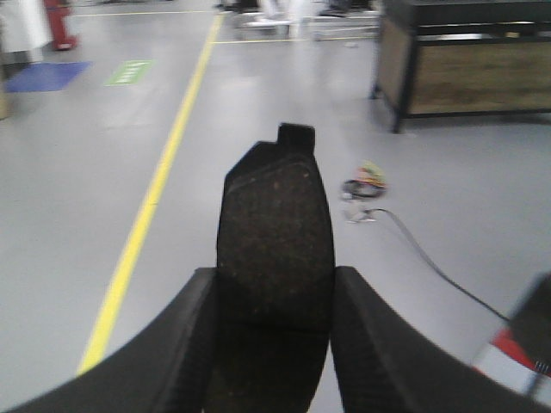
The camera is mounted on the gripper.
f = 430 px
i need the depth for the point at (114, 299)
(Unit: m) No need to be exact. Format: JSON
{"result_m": 1.5}
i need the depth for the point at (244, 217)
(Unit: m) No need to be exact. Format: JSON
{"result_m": 0.1}
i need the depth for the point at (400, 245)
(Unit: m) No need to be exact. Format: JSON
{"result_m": 1.8}
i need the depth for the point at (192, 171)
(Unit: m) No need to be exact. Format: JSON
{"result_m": 2.3}
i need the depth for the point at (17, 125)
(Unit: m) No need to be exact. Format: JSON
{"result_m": 2.9}
